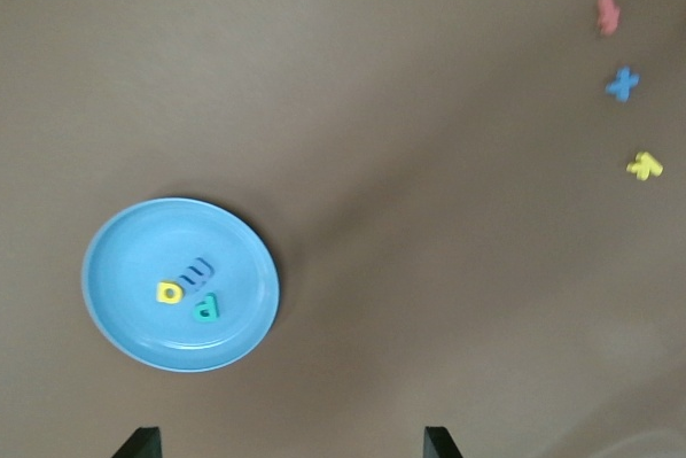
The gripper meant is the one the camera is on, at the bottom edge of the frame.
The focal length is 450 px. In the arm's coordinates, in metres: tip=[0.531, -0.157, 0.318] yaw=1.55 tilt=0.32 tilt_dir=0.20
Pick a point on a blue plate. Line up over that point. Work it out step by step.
Blue plate: pixel (179, 240)
Where the gripper would land: (288, 207)
Offset right in the image ~ -0.115 m
Offset up in the image ~ -0.030 m
Image right, in the arm's axes = (cos(yaw), sin(yaw)) = (cos(1.55), sin(1.55)) = (0.021, 1.000)
Image up, in the arm's axes = (-sin(yaw), cos(yaw)) = (-1.000, 0.021)
Move = offset right * image right + offset up * image up = -0.115 * (0.021, 1.000) + (-0.030) * (-1.000, 0.021) = (0.028, -0.116) m
New position = tip + move = (0.531, -0.157) + (0.028, -0.116) = (0.559, -0.273) m
Distance to move = sqrt(0.028**2 + (-0.116)**2) = 0.119 m
Lined up before the move (within 0.02 m)? 0.119 >= 0.02, so no
